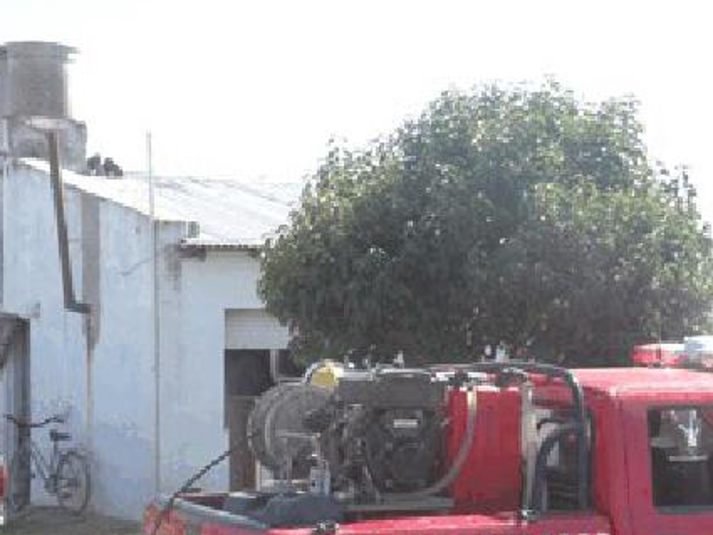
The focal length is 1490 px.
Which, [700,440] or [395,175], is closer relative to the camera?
[700,440]

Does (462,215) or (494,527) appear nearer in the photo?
(494,527)

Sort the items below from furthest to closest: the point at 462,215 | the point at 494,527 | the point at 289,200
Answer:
the point at 289,200 > the point at 462,215 > the point at 494,527

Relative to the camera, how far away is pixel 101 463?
660 inches

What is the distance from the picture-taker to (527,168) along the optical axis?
9.97 meters

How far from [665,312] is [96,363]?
28.4ft

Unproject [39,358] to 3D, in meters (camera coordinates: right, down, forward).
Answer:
(-3.96, 1.13, 18.71)

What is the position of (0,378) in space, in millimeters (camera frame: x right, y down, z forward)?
(-4606, 1436, 19417)

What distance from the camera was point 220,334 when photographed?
15711 mm

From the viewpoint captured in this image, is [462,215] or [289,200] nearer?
[462,215]

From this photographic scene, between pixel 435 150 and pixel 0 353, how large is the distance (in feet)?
34.2

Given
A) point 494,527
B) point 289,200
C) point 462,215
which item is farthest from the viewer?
point 289,200

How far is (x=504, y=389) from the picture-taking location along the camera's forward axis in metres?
7.11

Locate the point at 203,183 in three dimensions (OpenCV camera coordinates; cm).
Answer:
(-208, -114, 2045)

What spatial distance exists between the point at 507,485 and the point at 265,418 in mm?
1340

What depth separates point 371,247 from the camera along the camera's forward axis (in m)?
10.2

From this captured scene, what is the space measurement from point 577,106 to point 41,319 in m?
9.99

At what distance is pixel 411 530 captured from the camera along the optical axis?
20.5 ft

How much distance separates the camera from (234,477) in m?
15.3

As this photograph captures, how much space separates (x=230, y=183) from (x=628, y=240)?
11.5 metres

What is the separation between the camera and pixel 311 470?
7.26m

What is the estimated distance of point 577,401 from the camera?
6.74 m

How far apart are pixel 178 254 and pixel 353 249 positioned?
5.74 metres
